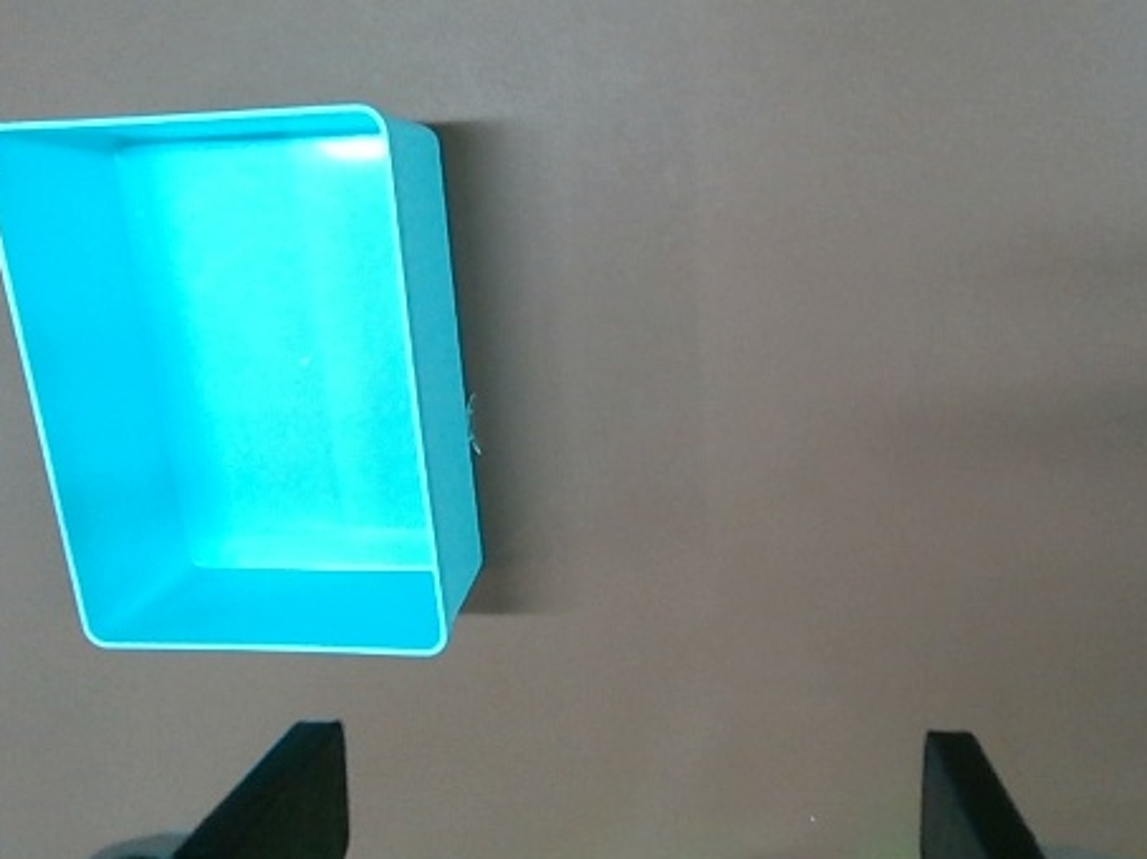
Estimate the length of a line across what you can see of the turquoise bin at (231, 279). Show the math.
Real span ~ 25.4 cm
Edge pixels: (34, 408), (458, 362)
Apparent span = sqrt((458 - 34)**2 + (408 - 362)**2) = 426 px
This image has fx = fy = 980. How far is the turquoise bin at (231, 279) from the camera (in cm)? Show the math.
Distance = focal length * real span / apparent span = 980 * 25.4 / 426 = 58.4 cm
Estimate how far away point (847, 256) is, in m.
0.60
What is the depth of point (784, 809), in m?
0.71
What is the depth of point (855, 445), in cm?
63.4
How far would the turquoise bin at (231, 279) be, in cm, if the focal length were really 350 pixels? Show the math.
Distance = focal length * real span / apparent span = 350 * 25.4 / 426 = 20.9 cm
